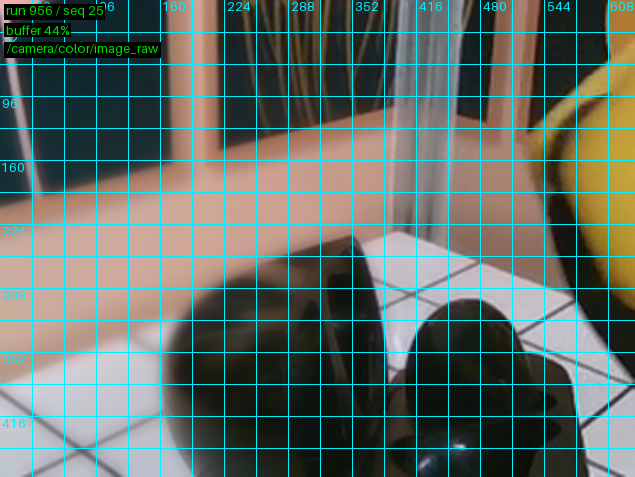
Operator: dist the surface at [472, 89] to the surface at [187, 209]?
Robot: roughly 295 mm
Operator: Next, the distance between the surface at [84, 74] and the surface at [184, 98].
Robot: roughly 84 mm
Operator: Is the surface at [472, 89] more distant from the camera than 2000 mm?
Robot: nope
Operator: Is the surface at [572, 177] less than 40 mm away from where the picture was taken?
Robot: nope
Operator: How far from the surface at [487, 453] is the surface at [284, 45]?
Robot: roughly 702 mm
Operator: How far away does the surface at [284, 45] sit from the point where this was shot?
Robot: roughly 768 mm
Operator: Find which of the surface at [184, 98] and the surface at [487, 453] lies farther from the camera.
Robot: the surface at [184, 98]
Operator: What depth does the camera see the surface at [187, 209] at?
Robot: roughly 741 mm
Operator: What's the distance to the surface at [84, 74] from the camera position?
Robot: roughly 647 mm
